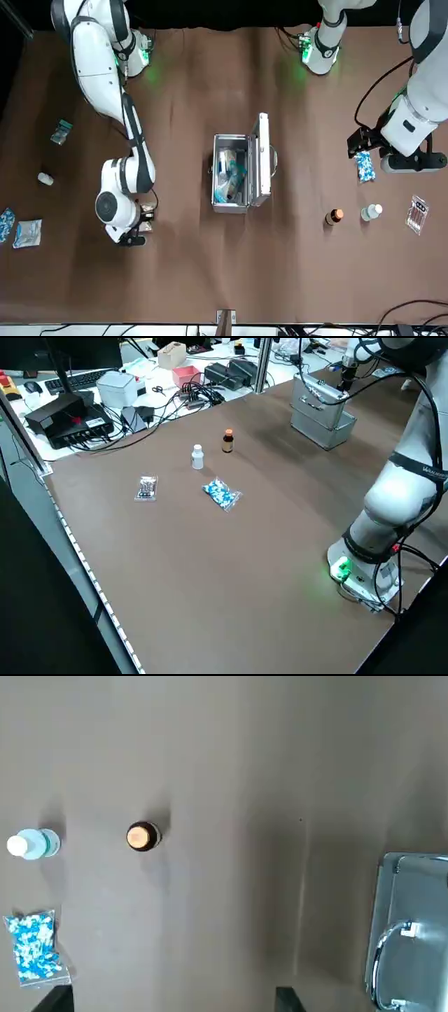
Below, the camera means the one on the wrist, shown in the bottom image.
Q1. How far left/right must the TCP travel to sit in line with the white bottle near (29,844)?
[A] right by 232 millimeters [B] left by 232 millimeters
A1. B

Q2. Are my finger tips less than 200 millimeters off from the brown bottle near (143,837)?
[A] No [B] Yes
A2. A

